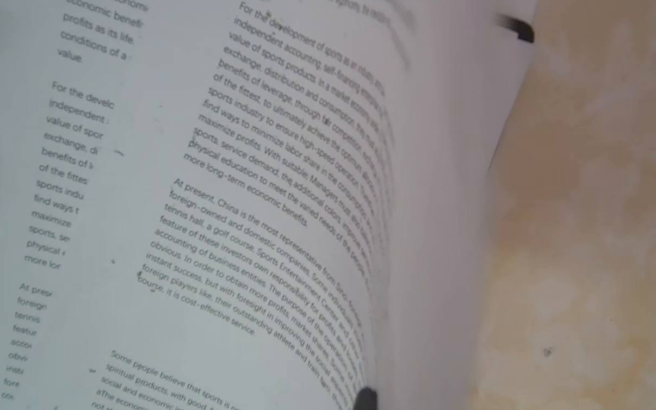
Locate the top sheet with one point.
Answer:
(252, 156)

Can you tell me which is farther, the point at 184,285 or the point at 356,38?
the point at 184,285

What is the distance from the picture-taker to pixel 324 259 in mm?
165

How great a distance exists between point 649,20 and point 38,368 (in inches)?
11.96

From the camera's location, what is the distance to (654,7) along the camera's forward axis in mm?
137

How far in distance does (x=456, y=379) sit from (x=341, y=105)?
130mm

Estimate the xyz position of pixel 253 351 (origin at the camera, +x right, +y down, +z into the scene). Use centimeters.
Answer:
(-3.3, 6.3, 17.4)

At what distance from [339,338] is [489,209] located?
8.7 cm

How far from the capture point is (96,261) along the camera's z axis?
6.75 inches

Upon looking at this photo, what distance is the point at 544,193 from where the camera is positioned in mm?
153

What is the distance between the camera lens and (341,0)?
0.145 meters

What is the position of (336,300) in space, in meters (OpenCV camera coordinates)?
(0.005, 0.041, 0.167)

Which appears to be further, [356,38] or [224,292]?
[224,292]

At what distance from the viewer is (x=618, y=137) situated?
0.146 metres

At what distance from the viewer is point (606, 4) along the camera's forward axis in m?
0.139

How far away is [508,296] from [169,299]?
6.03 inches

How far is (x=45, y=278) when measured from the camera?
0.570ft
